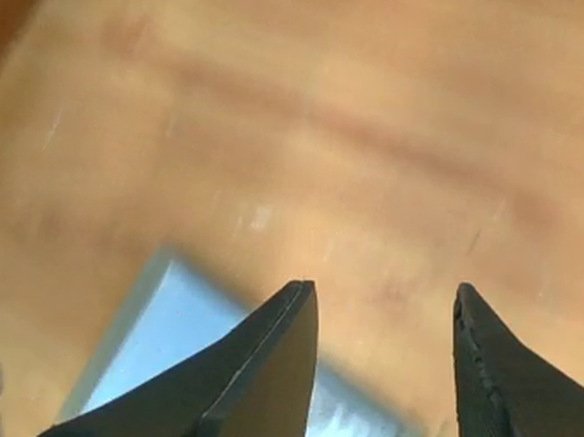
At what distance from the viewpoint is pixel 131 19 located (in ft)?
1.337

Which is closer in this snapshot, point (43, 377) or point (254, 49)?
point (254, 49)

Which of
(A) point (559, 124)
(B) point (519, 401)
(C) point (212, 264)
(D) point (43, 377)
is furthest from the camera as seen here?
(D) point (43, 377)

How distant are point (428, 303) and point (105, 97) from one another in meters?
0.204

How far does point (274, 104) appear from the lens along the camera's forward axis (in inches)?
14.65

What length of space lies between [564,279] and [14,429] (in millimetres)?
294

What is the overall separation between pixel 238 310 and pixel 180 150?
0.291 ft

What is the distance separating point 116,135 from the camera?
15.97 inches

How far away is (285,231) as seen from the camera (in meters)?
0.365

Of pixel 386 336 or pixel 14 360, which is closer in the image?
pixel 386 336

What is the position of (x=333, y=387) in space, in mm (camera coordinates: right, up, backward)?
(20, -77, -341)

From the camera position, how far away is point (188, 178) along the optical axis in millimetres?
387

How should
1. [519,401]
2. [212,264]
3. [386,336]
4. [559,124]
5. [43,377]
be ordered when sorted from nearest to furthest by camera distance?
[519,401] → [559,124] → [386,336] → [212,264] → [43,377]

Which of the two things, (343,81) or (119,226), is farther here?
(119,226)

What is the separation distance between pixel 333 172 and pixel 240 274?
68 mm

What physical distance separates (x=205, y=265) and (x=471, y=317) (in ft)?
0.885

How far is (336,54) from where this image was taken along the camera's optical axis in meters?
0.361

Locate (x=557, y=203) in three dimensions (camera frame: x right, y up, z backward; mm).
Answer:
(118, 6, -315)

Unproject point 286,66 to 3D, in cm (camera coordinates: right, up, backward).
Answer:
(-0.1, 7.6, -37.1)

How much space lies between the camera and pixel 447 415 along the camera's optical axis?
1.075 ft

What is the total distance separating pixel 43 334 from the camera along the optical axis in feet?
1.355

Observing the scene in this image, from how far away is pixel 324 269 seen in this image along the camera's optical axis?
0.355 m
